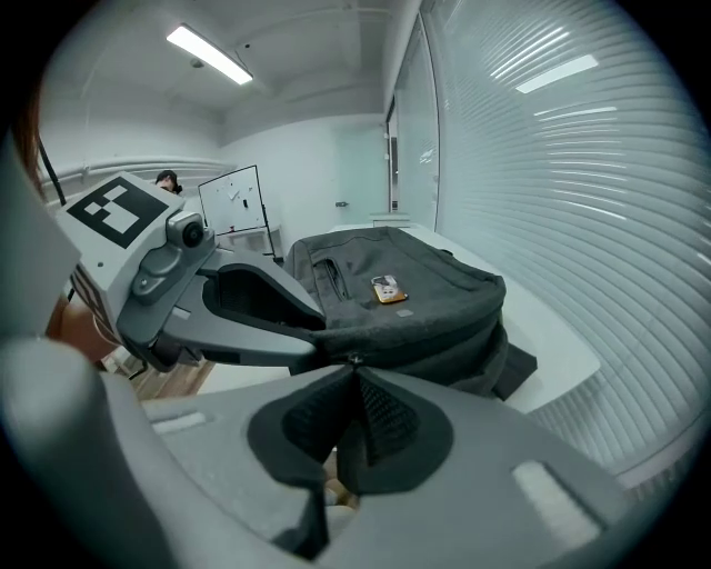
Where in the image can you see a backpack?
=> (411, 301)
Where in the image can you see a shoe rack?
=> no shoe rack visible
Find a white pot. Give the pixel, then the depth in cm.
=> not in this picture
